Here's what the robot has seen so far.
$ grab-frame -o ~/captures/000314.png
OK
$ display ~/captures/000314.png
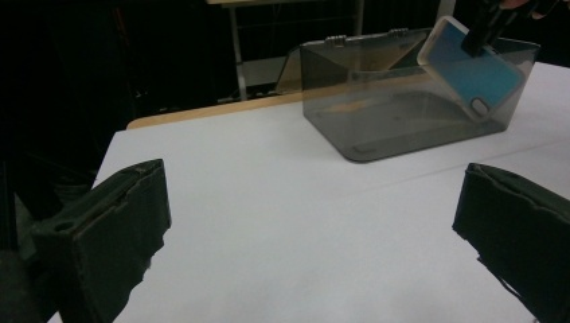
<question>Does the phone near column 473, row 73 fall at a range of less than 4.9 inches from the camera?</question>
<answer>No</answer>
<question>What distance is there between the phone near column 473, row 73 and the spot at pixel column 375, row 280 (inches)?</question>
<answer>Approx. 9.4 inches</answer>
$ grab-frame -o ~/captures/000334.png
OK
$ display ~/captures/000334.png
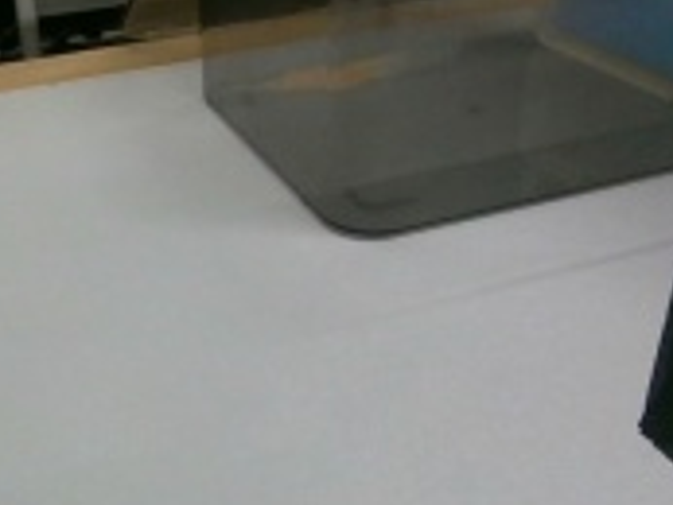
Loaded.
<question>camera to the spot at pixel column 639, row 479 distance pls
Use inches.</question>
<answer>Approx. 9.4 inches</answer>
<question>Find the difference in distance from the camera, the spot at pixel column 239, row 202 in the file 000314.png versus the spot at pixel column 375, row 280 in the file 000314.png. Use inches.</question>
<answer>Approx. 3.0 inches</answer>
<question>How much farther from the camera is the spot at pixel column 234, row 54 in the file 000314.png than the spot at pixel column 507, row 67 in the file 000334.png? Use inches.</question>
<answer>53.9 inches</answer>
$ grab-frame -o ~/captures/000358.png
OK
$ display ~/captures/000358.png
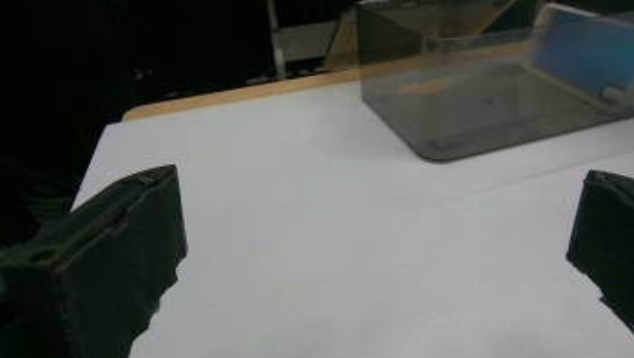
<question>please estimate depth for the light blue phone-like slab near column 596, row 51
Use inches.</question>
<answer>Approx. 11.3 inches</answer>
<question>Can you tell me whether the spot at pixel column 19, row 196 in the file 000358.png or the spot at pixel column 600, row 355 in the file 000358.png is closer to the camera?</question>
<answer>The spot at pixel column 600, row 355 in the file 000358.png</answer>
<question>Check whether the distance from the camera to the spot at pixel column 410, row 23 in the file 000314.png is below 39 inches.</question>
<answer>No</answer>
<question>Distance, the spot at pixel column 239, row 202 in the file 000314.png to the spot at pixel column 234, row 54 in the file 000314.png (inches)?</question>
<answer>Approx. 61.9 inches</answer>
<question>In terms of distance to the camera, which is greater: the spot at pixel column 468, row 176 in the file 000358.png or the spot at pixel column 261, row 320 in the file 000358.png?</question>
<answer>The spot at pixel column 468, row 176 in the file 000358.png</answer>
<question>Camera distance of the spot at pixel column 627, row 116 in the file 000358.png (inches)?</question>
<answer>Approx. 13.1 inches</answer>
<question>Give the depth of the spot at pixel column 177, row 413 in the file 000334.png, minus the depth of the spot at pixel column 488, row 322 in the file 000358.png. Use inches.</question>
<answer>2.0 inches</answer>
